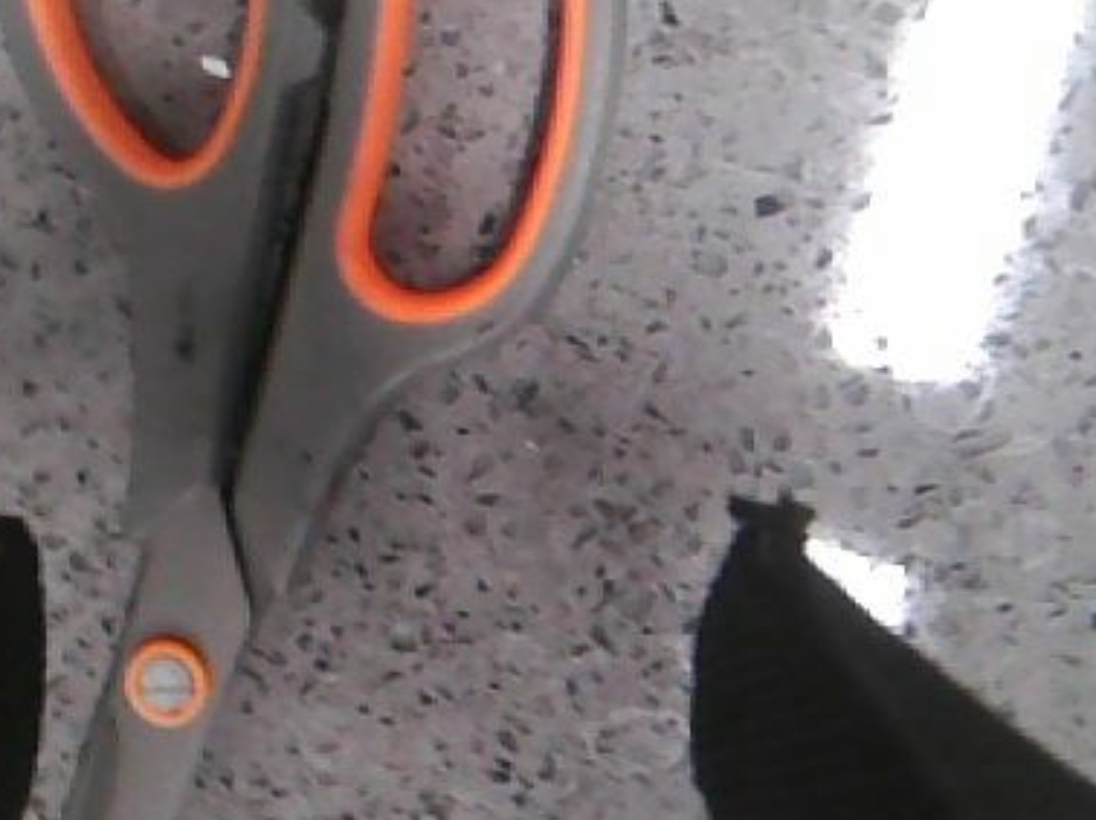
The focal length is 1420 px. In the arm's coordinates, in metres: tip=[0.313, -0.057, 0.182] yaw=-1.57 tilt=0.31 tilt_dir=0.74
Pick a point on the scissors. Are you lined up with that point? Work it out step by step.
Scissors: at (276, 334)
Going straight down, the gripper lands at: (476, 410)
Offset right in the image ≈ -0.024 m
Offset up in the image ≈ 0.010 m
Image right, in the arm's axes = (cos(yaw), sin(yaw)) = (cos(-1.57), sin(-1.57)) = (0.001, -1.000)
Image up, in the arm's axes = (-sin(yaw), cos(yaw)) = (1.000, 0.001)
Move = offset right × image right + offset up × image up = -0.024 × (0.001, -1.000) + 0.010 × (1.000, 0.001) = (0.010, 0.024) m
New position = tip + move = (0.313, -0.057) + (0.010, 0.024) = (0.323, -0.033) m
Length of the move = √(0.010² + 0.024²) = 0.026 m
Lined up (within 0.02 m)? 0.026 ≥ 0.02, so no
